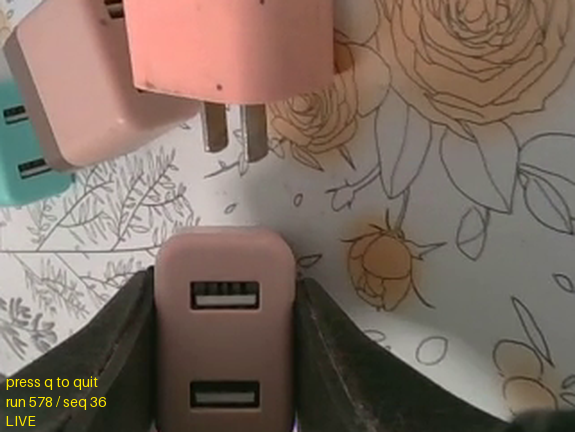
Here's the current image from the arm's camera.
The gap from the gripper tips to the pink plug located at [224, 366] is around 2.5 centimetres.
